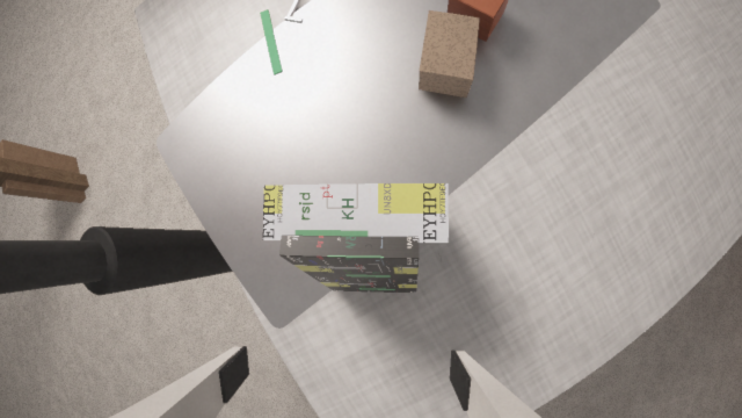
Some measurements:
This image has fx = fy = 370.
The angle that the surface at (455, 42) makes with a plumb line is 90 degrees.
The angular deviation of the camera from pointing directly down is 8 degrees.
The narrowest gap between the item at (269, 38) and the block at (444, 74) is 150 mm.
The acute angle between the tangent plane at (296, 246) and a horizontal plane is 16 degrees.
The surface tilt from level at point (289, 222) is 0 degrees.
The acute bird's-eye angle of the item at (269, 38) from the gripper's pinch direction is 73 degrees.
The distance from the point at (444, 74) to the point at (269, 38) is 210 mm.
